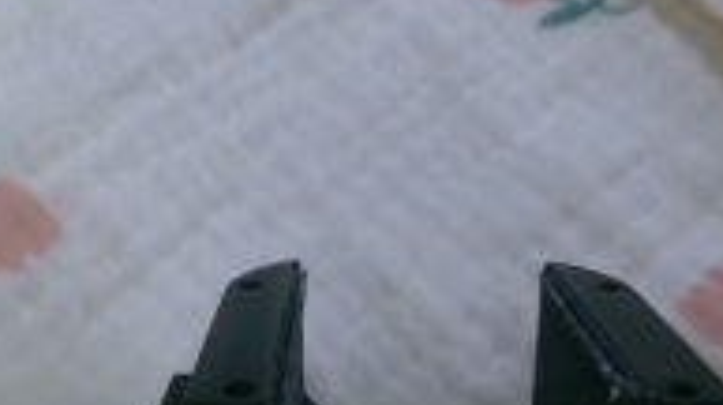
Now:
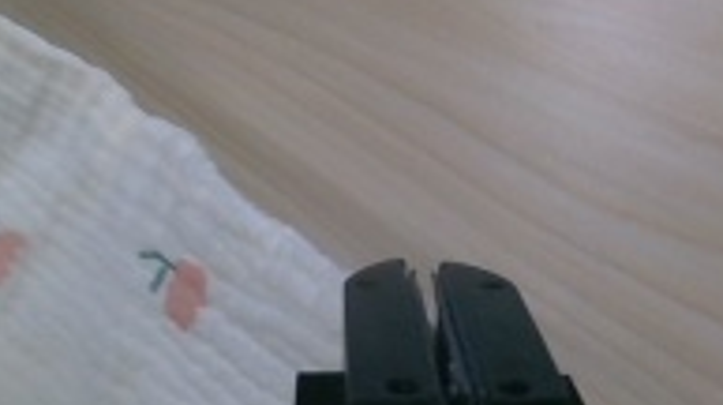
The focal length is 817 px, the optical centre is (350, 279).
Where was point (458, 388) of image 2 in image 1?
on the gripper
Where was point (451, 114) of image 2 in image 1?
out of view
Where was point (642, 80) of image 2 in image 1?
out of view
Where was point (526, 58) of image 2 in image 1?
out of view
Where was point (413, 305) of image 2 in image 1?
on the gripper
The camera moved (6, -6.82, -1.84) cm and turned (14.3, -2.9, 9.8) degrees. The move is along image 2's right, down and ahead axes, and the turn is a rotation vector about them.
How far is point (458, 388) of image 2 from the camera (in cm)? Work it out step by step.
In image 1: it moves with the camera, so can't triangulate
Depth by eye ≈ 8.4 cm
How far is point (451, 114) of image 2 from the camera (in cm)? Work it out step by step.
In image 1: out of view, so can't triangulate
Depth by eye ≈ 24.8 cm
